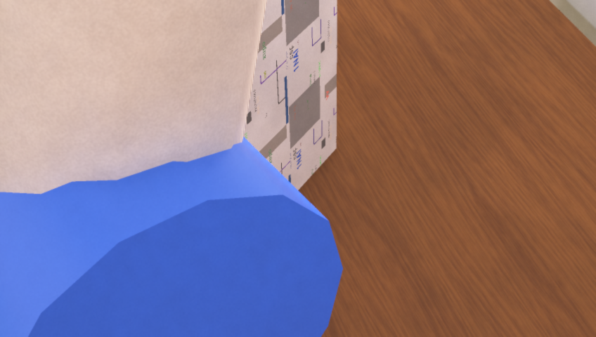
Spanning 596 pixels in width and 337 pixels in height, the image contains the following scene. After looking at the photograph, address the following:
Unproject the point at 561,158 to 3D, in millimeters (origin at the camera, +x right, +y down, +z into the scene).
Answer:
(153, -6, 564)

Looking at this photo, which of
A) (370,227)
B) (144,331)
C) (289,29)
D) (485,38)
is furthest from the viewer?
(485,38)

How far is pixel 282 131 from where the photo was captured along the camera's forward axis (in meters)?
0.503

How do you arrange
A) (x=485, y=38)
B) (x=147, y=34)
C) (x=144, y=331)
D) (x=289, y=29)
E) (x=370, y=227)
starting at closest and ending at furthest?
(x=147, y=34) < (x=144, y=331) < (x=289, y=29) < (x=370, y=227) < (x=485, y=38)

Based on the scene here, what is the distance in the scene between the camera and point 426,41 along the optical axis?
2.138ft

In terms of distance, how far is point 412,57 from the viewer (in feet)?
2.096

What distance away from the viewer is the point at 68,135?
0.225m

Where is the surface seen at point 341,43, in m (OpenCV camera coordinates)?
(0.029, -0.084, 0.652)

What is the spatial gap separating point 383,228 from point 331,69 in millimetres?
91

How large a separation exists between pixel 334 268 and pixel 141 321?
62 millimetres

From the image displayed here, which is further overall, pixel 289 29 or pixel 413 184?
pixel 413 184

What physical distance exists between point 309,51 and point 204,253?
0.273 m

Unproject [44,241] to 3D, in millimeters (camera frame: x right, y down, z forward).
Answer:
(-59, 17, 226)

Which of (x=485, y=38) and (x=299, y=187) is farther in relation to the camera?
(x=485, y=38)

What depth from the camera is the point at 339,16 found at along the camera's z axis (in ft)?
2.216

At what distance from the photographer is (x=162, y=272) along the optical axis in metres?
0.232

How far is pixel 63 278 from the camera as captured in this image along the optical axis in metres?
0.218

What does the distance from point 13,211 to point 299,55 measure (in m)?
0.273

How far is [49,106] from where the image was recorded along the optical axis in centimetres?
22.0

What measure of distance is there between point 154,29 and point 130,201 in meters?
0.042

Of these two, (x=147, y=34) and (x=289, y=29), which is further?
(x=289, y=29)

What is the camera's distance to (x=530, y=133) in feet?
1.903

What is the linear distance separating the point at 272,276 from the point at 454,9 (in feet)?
1.499
